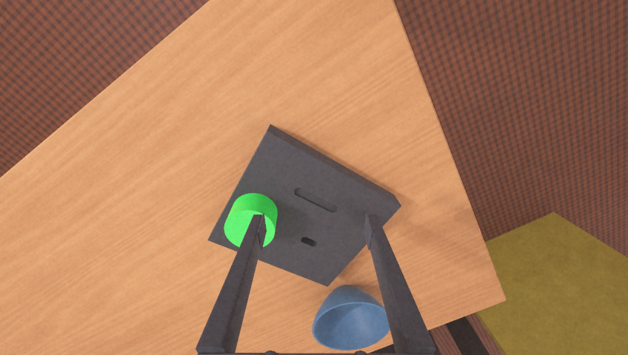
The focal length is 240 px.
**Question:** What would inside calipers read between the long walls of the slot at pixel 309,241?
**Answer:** 9 mm

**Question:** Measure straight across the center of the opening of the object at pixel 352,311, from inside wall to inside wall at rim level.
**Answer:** 100 mm

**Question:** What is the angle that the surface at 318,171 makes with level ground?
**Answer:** 0 deg

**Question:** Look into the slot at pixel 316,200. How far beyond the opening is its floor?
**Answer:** 4 mm

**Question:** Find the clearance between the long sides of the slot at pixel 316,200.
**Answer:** 10 mm

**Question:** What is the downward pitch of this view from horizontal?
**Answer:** 63 deg

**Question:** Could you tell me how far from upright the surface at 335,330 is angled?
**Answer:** 31 deg

